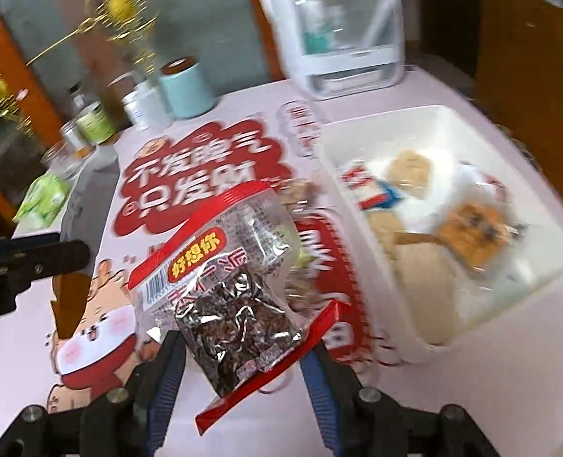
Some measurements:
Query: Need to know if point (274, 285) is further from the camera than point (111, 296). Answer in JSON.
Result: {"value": false}
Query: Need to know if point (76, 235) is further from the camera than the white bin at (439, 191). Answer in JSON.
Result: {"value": false}
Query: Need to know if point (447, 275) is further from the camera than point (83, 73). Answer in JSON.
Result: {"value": false}
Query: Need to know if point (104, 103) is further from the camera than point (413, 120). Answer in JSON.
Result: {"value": true}
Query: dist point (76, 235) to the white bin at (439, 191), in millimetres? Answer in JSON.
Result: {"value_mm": 446}
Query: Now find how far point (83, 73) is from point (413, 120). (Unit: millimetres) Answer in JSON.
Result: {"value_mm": 773}
